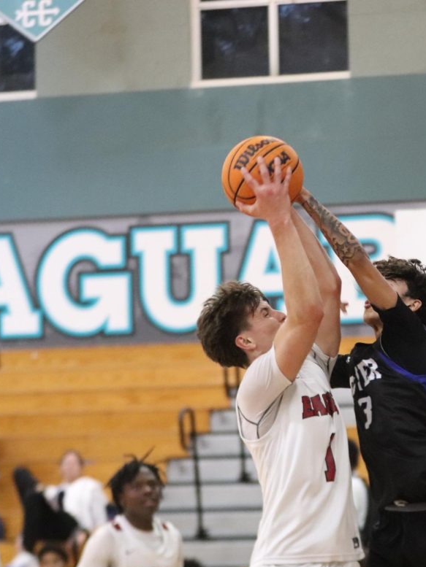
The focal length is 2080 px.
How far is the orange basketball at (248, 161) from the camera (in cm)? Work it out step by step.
Edges: (221, 171), (303, 171)
Actual span ≈ 27.6 cm
Span in pixels = 303 - 221 = 82 px
Depth = focal length · actual span / span in pixels = 2080 · 27.6 / 82 = 700.1 cm
